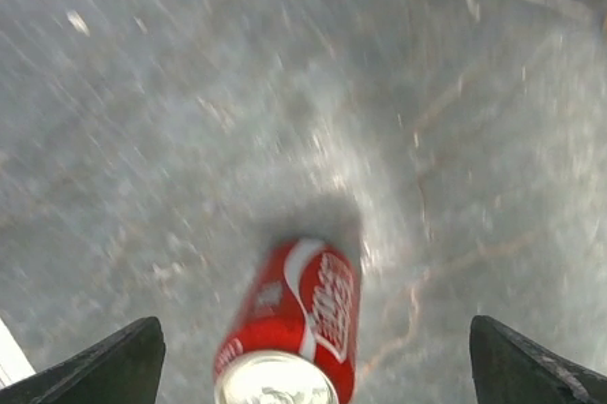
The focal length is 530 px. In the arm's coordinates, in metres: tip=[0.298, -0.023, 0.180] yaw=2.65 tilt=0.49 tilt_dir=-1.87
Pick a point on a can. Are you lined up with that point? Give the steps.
Can: pixel (284, 367)
Spot straight below the gripper: (345, 173)
Error right in the image: about -0.018 m
Error up in the image: about -0.054 m
Image right, in the arm's axes = (cos(yaw), sin(yaw)) = (cos(2.65), sin(2.65)) = (-0.882, 0.472)
Image up, in the arm's axes = (-sin(yaw), cos(yaw)) = (-0.472, -0.882)
Move = error right * image right + error up * image up = -0.018 * (-0.882, 0.472) + (-0.054) * (-0.472, -0.882) = (0.041, 0.039) m
Target = tip + move = (0.298, -0.023) + (0.041, 0.039) = (0.339, 0.016) m
Distance to move = sqrt(0.041^2 + 0.039^2) = 0.057 m
Lined up (within 0.02 m)? 0.057 >= 0.02, so no
